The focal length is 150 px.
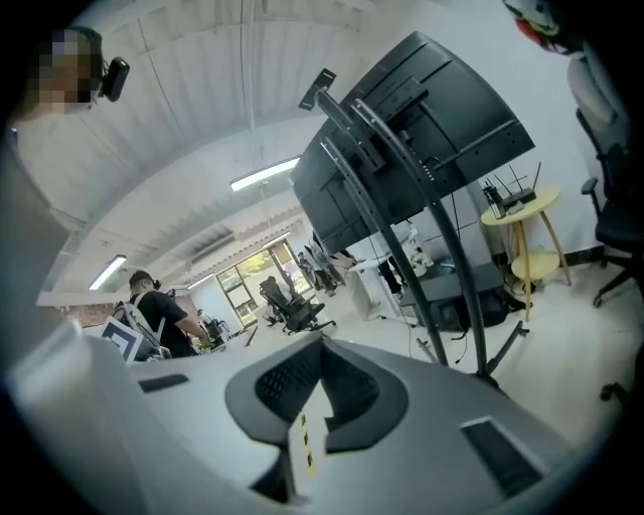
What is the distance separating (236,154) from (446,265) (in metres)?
2.853

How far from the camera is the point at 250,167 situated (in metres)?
2.208

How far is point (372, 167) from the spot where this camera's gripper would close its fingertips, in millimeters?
645

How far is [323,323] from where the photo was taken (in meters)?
2.513

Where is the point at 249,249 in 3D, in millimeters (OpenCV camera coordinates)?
(-2150, -195, 4226)

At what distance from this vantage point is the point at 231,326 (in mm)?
3975

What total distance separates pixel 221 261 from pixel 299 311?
327.3 centimetres

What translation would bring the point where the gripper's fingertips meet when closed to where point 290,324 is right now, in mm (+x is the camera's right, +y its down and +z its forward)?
(-432, 893, 1879)

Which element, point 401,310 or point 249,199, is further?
point 249,199

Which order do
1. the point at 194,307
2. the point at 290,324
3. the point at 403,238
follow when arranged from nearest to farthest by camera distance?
the point at 403,238 < the point at 290,324 < the point at 194,307

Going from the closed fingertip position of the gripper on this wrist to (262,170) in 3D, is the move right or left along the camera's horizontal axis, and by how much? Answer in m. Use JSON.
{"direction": "left", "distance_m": 0.842}

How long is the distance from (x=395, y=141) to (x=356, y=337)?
1.887m

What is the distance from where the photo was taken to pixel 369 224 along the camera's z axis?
0.716 meters

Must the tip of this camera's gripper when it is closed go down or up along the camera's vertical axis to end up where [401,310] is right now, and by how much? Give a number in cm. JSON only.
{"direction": "down", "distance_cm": 61.7}

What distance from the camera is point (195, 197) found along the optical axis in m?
2.011

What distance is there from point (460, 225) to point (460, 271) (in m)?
0.868

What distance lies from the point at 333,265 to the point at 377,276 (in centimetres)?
58.6

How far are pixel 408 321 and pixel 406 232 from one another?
2.924 feet

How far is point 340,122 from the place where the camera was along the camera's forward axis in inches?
21.43

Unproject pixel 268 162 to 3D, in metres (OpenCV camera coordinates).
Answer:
(-0.944, -1.658, 2.340)

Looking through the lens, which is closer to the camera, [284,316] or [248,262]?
[284,316]

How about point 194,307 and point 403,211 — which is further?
point 194,307

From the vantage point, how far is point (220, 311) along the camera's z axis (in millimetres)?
3970

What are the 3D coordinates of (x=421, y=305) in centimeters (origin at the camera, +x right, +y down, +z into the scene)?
(43.1, 21.2, 57.4)

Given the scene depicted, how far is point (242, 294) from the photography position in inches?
163.11

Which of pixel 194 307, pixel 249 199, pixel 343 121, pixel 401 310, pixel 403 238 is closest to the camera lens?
pixel 343 121

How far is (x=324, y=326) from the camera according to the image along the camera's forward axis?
7.722 feet
